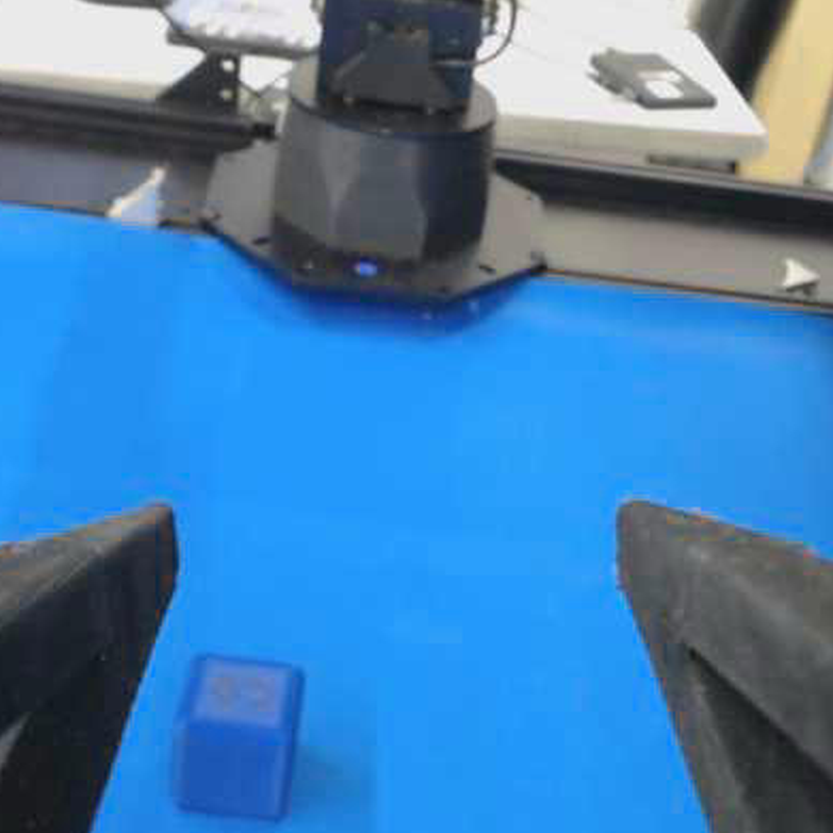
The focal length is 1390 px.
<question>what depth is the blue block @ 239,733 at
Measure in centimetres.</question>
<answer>44.8 centimetres.</answer>
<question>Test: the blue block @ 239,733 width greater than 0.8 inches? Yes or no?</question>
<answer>Yes.</answer>
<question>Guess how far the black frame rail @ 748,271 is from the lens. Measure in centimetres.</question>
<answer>86.9 centimetres.</answer>
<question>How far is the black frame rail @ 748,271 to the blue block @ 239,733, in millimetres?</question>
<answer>538 millimetres.</answer>
